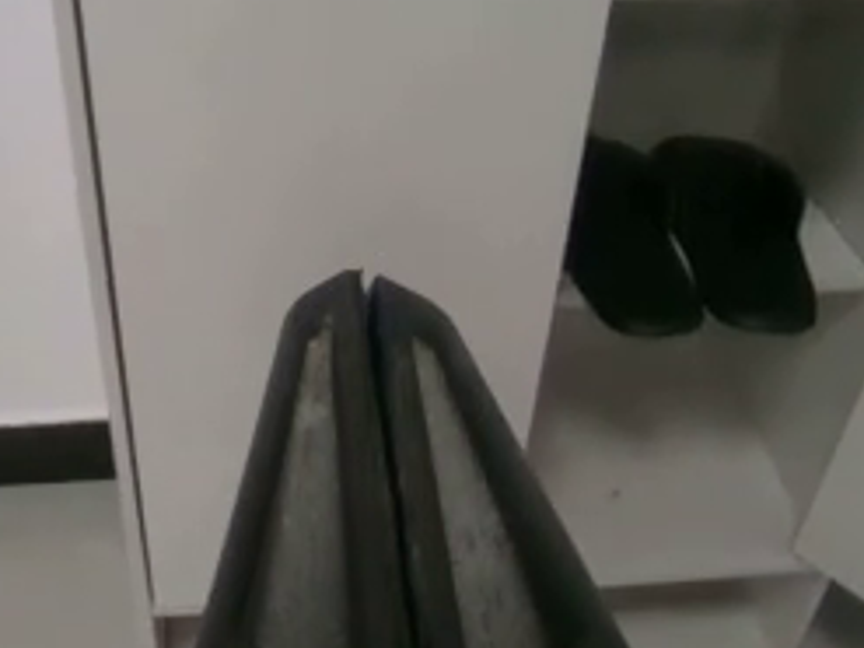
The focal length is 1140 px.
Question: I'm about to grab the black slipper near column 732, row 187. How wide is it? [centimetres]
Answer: 8.9cm.

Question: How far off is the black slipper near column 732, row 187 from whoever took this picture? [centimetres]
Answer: 89.1cm.

